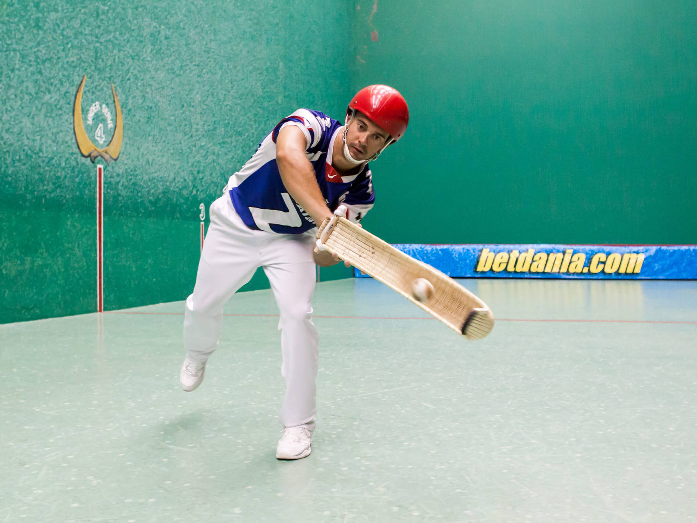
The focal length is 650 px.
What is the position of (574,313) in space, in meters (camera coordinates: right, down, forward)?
(1.67, 0.38, 4.80)

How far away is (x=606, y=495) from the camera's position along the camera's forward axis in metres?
1.30

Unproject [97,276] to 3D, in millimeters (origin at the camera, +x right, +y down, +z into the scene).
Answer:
(-1769, 108, 4632)

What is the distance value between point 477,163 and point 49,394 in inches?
325

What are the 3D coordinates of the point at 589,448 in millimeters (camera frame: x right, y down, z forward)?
(594, 459, 1603)

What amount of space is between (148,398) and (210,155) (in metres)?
4.13

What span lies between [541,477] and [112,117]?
419 cm

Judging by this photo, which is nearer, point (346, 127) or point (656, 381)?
point (346, 127)

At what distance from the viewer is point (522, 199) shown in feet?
31.4

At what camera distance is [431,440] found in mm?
1673

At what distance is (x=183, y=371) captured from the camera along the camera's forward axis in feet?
6.90

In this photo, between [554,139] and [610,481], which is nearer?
[610,481]

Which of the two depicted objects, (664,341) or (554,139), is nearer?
(664,341)

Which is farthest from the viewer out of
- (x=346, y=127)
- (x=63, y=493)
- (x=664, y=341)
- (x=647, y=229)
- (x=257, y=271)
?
(x=647, y=229)

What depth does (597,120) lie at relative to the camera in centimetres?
940

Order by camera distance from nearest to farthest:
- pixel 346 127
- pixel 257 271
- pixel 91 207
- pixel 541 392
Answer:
pixel 346 127 → pixel 541 392 → pixel 91 207 → pixel 257 271

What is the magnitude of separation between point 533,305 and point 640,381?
2.98 meters

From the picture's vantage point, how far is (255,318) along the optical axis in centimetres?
434

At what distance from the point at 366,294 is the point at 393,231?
3651mm

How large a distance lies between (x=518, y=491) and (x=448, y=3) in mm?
9613

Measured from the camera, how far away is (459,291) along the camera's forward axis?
131 cm

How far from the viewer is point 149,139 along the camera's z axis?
16.8ft

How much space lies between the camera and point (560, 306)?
17.4ft
